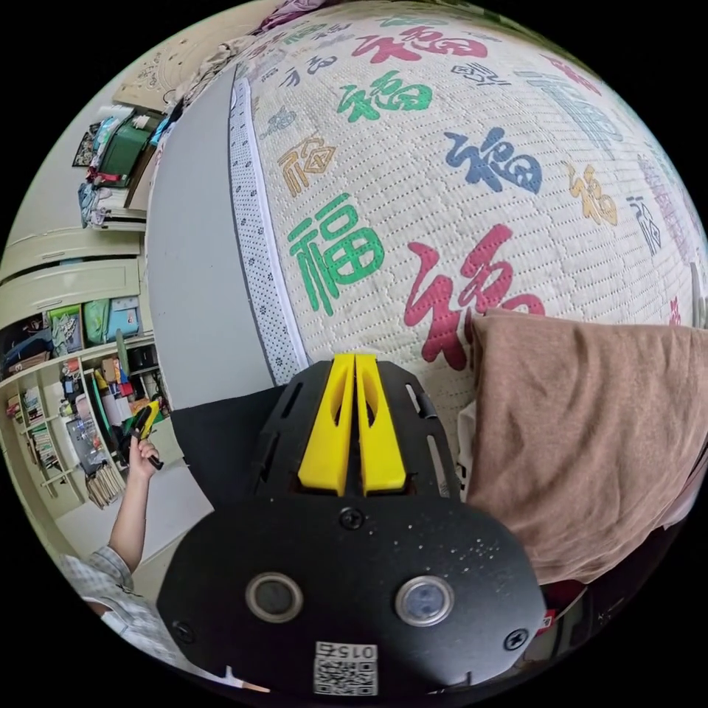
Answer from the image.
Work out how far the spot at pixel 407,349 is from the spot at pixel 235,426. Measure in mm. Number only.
276
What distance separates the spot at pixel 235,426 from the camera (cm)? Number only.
28.2
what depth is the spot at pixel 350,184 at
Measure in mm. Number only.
170
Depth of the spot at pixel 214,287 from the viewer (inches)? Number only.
10.7
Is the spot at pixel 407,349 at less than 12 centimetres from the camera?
No.
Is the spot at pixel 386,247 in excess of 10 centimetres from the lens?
Yes.
